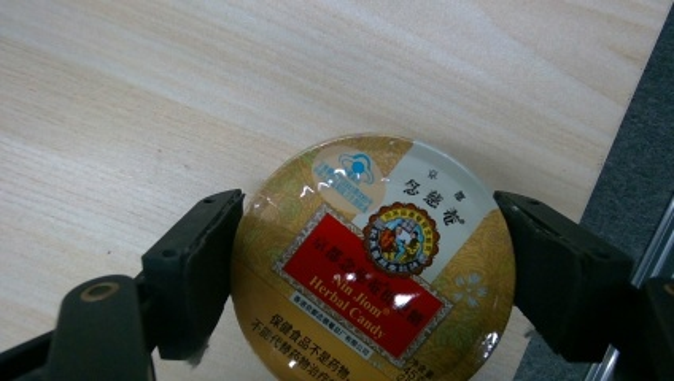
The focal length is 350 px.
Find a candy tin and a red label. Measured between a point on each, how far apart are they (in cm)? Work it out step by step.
Candy tin: pixel (372, 259), depth ~ 7.2 cm
Red label: pixel (382, 302), depth ~ 7.2 cm
Difference across the image ~ 0.9 cm
Depth difference = 7.2 - 7.2 = 0.0 cm
Total distance = sqrt(difference across the image**2 + depth difference**2) = sqrt(0.9**2 + 0.0**2) = 0.9 cm
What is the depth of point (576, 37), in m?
0.10
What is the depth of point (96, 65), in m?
0.11
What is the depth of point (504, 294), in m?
0.07
